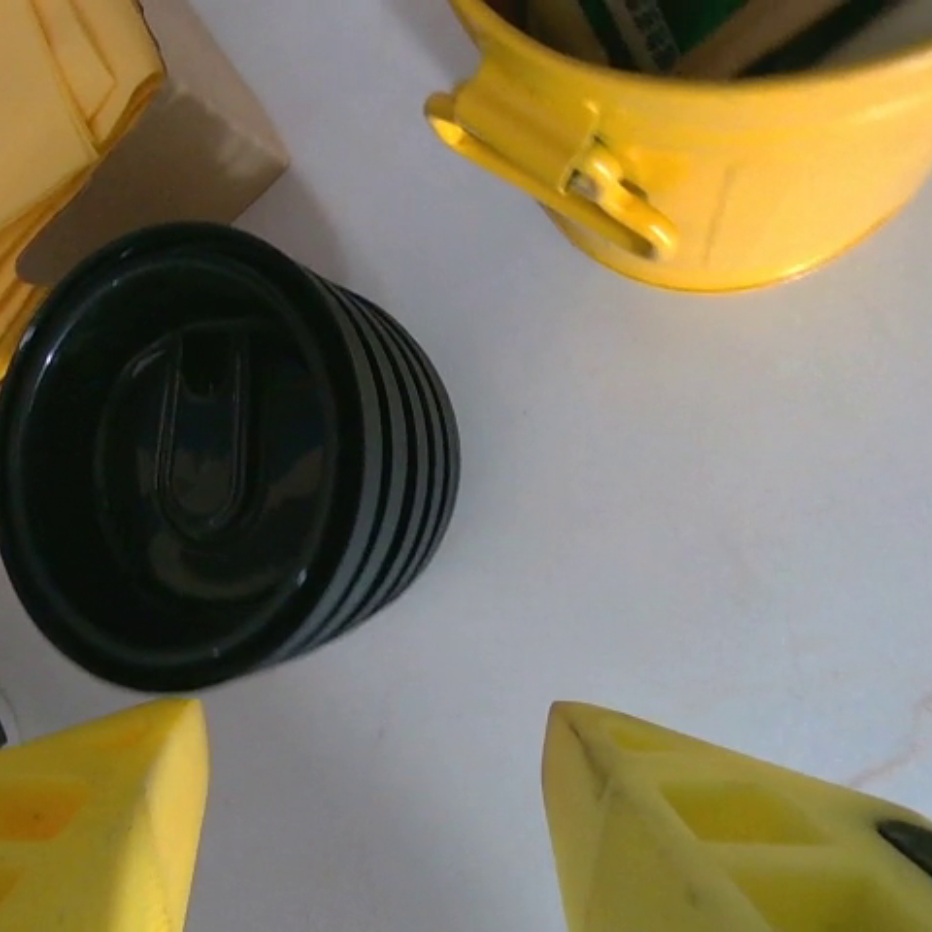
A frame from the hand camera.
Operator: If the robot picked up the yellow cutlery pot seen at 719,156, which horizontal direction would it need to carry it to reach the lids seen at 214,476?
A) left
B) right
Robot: A) left
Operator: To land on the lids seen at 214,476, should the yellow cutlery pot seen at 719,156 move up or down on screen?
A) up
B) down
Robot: B) down
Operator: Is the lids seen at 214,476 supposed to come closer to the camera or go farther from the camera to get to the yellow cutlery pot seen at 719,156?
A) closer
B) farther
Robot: A) closer
